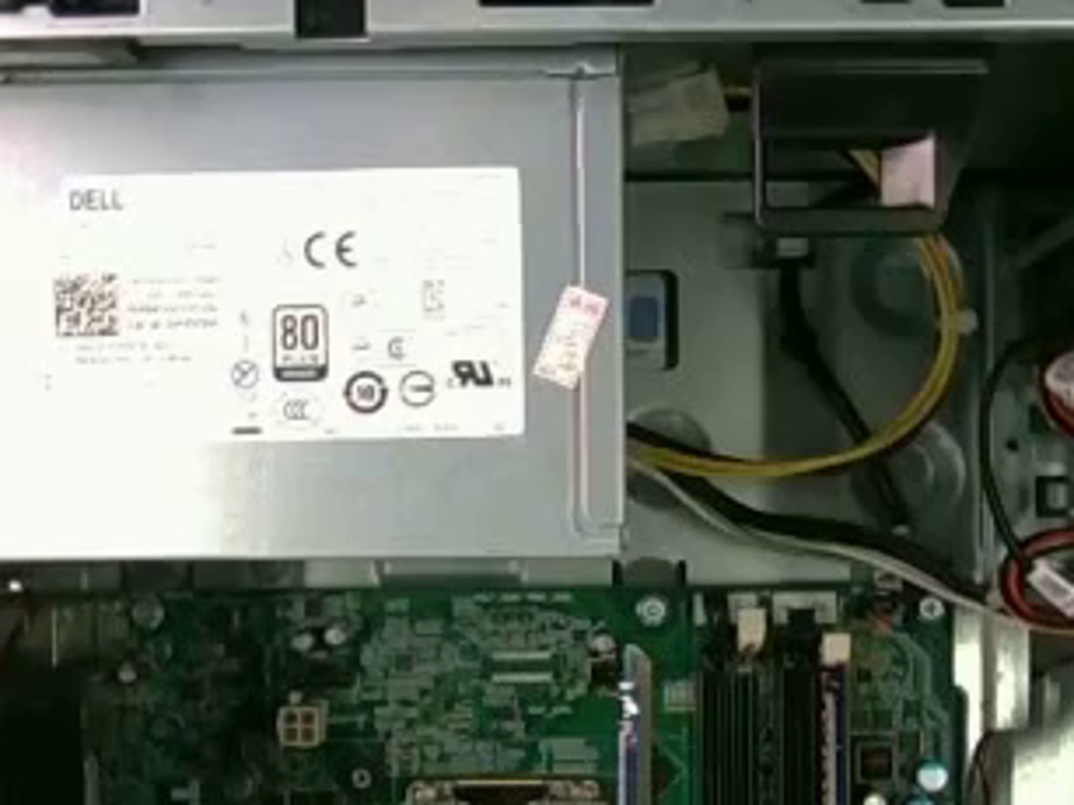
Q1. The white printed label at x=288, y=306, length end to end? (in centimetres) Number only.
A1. 7.7

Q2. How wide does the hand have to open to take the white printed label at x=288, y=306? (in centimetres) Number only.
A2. 4.2

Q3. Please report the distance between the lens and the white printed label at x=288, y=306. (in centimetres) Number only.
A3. 22.0

